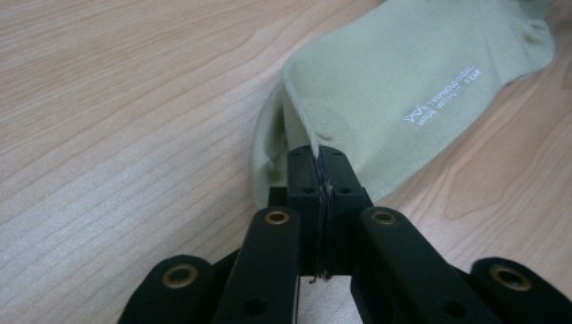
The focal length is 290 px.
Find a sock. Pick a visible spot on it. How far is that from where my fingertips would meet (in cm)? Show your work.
Where the fingertips would meet: pixel (311, 181), depth: about 11.4 cm
Sock: pixel (391, 84), depth: about 13.7 cm
Ahead = object depth - fingertip depth = 13.7 - 11.4 = 2.3 cm
Right of the fingertips: about 4.0 cm
Down from the fingertips: about -4.4 cm
Total distance = sqrt(ahead^2 + right^2 + down^2) = sqrt(2.3^2 + 4.0^2 + (-4.4)^2) = 6.4 cm
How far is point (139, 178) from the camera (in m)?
0.116
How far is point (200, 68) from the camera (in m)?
0.140
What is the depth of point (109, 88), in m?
0.129
